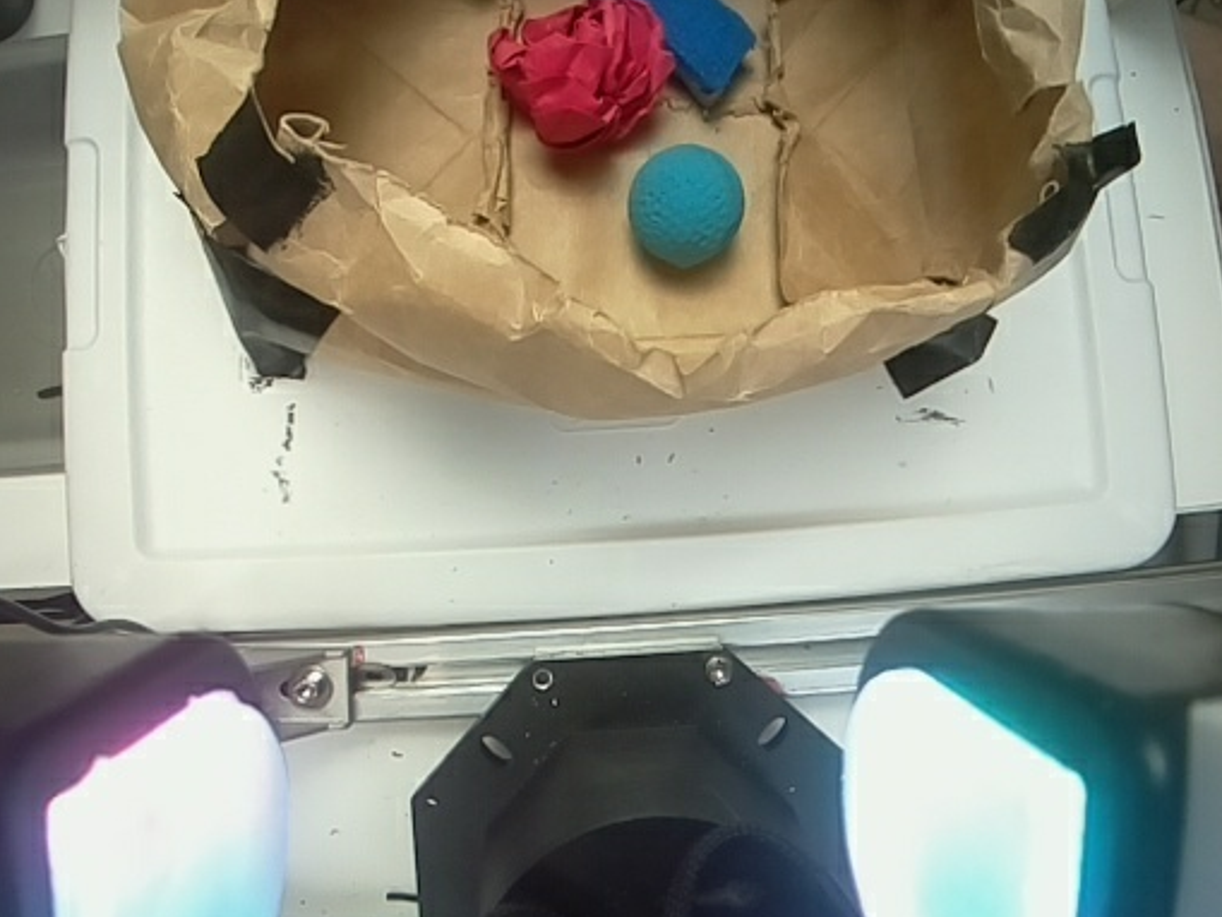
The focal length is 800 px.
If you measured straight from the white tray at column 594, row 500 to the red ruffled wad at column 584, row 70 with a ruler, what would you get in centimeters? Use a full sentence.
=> distance from the white tray at column 594, row 500 to the red ruffled wad at column 584, row 70 is roughly 14.9 cm
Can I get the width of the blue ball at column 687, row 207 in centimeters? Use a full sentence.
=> The blue ball at column 687, row 207 measures 4.0 cm across.
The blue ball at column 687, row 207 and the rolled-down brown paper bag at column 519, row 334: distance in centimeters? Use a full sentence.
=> Taking depth into account, the blue ball at column 687, row 207 and the rolled-down brown paper bag at column 519, row 334 are 12.1 cm apart.
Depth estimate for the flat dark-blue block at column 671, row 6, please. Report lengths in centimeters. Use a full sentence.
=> The flat dark-blue block at column 671, row 6 has a depth from the camera of 28.2 cm.
